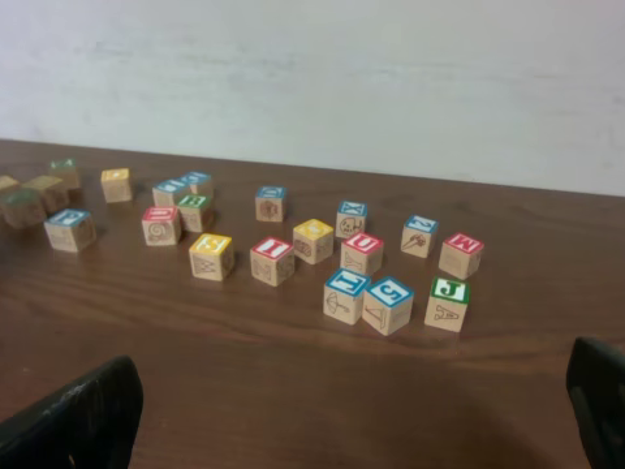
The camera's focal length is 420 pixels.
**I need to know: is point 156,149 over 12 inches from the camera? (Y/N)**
Y

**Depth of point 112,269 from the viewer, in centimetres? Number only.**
41.2

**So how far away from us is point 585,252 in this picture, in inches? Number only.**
17.6

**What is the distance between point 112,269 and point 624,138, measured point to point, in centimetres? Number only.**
63.5

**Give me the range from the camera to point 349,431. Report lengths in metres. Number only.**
0.268

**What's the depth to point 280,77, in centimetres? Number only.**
57.6

